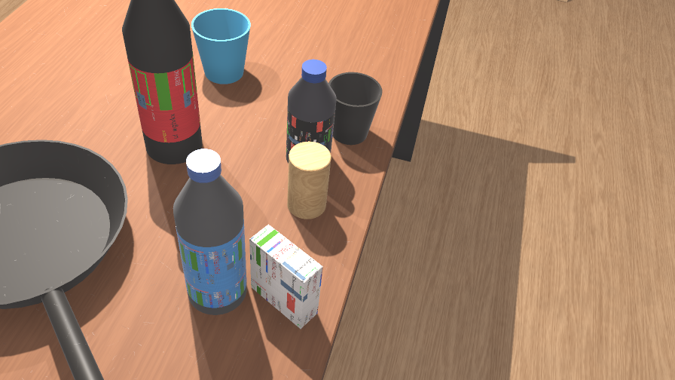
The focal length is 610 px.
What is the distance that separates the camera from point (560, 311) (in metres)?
1.731

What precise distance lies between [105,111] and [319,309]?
43.9 cm

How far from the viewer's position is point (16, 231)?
2.367 ft

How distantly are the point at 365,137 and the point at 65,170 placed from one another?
0.402 m

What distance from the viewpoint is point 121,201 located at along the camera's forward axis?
2.372ft

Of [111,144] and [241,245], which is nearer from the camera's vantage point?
[241,245]

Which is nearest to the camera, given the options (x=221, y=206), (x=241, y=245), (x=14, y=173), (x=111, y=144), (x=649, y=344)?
(x=221, y=206)

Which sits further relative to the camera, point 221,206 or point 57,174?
point 57,174

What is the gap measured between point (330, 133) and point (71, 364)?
40.6cm

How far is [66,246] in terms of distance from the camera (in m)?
0.714

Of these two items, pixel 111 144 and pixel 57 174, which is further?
pixel 111 144

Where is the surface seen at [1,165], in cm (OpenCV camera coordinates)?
(-41.6, -3.0, 76.1)

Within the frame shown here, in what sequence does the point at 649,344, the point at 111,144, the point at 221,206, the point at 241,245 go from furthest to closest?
1. the point at 649,344
2. the point at 111,144
3. the point at 241,245
4. the point at 221,206

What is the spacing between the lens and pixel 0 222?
729 millimetres

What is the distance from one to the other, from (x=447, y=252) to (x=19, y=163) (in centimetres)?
131.2

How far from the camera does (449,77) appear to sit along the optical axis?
7.962ft

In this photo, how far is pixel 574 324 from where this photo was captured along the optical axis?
1706 mm

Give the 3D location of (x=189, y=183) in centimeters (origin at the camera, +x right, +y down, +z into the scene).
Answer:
(-13.5, -0.6, 55.8)

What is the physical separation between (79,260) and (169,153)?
0.181 metres

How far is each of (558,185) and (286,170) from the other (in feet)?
4.869

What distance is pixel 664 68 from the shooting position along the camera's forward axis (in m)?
2.598

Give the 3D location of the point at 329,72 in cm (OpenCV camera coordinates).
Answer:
(-1.3, -18.9, 98.6)

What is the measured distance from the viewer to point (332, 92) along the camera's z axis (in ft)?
2.518
